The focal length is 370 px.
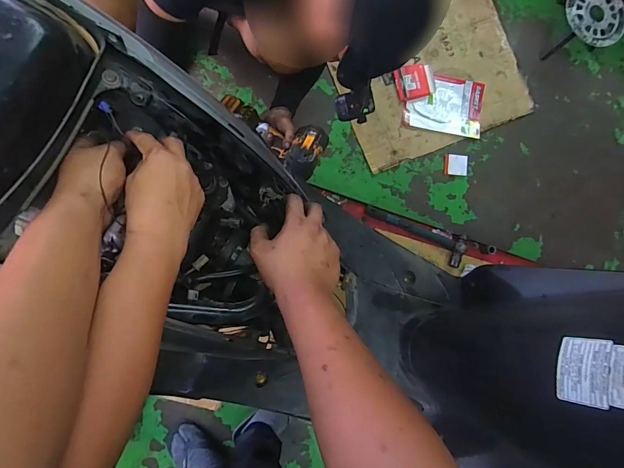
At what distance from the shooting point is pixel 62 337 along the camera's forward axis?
0.25 meters

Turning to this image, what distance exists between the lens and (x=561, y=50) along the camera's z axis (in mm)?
1302

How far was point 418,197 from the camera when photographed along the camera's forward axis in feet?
3.98

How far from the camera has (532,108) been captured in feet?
4.18

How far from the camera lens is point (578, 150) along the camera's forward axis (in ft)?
4.34

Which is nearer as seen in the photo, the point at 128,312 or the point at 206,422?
the point at 128,312

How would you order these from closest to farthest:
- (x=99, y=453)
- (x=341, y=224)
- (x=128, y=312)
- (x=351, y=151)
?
1. (x=99, y=453)
2. (x=128, y=312)
3. (x=341, y=224)
4. (x=351, y=151)

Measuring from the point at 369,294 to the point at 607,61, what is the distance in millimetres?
1325

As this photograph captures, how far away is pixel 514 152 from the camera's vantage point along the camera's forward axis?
4.133 ft

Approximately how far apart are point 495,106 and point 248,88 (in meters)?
0.83

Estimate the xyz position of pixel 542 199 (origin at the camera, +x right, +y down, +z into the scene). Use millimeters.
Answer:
(834, -125, 1339)

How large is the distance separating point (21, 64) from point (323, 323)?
34.5 centimetres

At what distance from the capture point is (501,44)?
128.4 centimetres

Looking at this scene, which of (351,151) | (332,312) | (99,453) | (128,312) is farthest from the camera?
(351,151)

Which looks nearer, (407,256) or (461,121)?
(407,256)

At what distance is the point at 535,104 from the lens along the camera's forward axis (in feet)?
4.19

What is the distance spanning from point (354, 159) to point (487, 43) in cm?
64.0

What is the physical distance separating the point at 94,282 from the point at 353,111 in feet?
1.74

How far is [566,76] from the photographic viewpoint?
4.304 feet

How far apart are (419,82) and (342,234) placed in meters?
0.74

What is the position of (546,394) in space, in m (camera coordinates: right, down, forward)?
(0.325, 0.222, 0.513)

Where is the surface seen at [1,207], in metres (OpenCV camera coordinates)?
(-0.263, -0.023, 0.308)
